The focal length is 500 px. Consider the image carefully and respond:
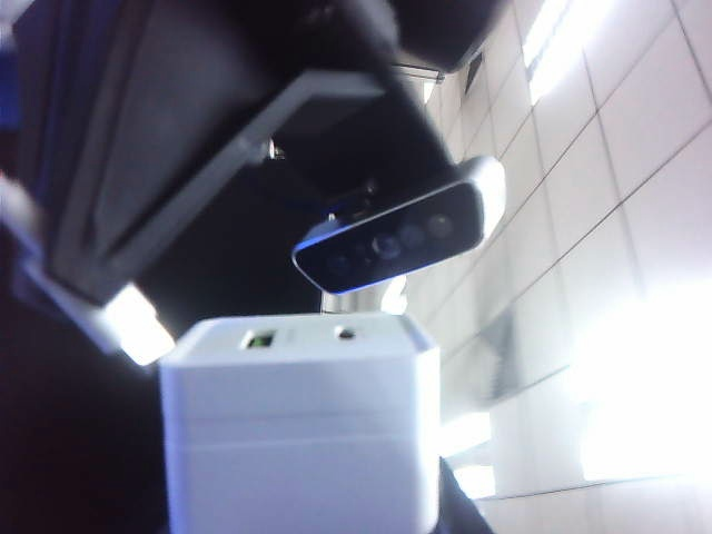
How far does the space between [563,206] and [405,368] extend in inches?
123.05

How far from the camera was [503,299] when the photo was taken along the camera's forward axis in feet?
11.322

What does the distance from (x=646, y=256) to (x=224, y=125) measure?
2512 millimetres

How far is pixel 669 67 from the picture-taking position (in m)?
2.323

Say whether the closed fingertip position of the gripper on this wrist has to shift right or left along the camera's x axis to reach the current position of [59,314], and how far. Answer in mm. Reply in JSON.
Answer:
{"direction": "left", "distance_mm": 36}

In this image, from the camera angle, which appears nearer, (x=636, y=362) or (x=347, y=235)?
(x=347, y=235)

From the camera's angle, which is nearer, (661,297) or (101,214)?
(101,214)

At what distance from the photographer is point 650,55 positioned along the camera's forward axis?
246.0 centimetres

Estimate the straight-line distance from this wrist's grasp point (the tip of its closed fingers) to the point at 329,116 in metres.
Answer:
0.084

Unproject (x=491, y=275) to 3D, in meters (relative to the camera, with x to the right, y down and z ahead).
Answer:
(0.943, 0.073, 3.704)

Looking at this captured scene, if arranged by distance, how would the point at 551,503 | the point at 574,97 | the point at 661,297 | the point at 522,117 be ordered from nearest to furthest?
the point at 661,297, the point at 551,503, the point at 574,97, the point at 522,117

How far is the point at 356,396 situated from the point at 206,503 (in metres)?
0.029

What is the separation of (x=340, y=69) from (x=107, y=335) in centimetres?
8.2

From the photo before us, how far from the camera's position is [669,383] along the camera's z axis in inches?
78.67

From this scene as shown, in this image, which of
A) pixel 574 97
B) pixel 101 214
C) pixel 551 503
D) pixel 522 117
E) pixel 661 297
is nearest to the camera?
pixel 101 214

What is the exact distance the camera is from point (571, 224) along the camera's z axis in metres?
2.854

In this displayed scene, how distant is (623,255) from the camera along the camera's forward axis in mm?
2403

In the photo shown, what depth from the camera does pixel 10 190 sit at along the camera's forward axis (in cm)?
7.0

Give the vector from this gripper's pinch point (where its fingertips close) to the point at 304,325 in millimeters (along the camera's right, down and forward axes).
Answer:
(-2, -26, 2)

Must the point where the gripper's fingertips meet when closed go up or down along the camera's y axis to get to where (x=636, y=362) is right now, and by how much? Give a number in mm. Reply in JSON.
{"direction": "down", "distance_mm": 379}

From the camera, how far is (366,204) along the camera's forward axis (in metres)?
0.167

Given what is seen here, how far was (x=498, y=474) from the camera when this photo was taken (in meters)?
3.117

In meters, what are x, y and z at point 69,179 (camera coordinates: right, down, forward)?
(-0.044, -0.013, 0.076)

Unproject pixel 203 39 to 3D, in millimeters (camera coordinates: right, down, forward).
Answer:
(-31, -44, 98)

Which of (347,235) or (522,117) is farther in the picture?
(522,117)

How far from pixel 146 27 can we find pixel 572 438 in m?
2.785

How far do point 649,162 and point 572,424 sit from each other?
1.303 metres
